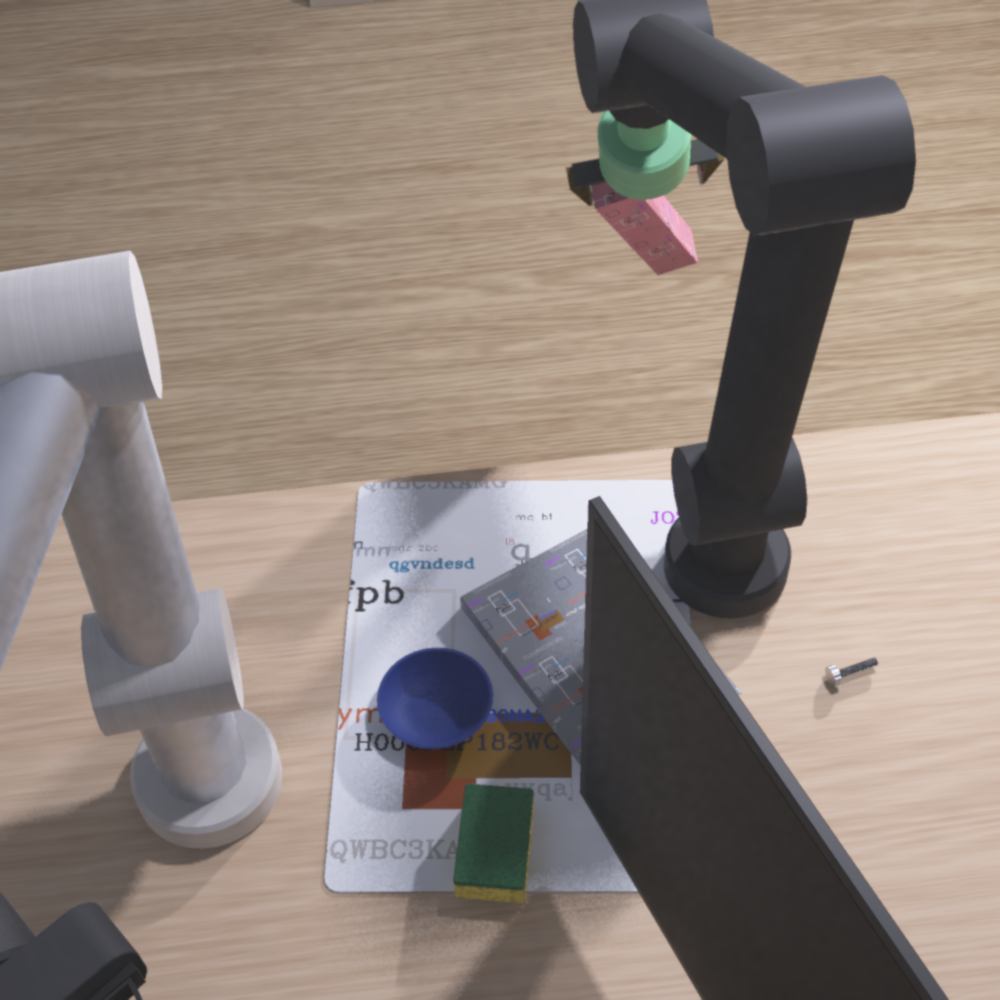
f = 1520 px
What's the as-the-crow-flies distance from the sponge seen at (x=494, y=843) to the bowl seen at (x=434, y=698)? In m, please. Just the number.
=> 0.16
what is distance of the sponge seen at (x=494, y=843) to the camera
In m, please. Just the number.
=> 1.22
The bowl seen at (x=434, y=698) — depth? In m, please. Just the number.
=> 1.33
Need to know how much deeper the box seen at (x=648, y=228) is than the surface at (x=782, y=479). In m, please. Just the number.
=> 0.23
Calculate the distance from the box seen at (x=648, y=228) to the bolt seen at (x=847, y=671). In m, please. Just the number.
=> 0.48
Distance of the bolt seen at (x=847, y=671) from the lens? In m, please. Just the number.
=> 1.33
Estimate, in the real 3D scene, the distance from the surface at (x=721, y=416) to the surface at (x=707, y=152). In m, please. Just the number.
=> 0.33
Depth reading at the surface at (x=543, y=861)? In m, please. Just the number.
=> 1.24
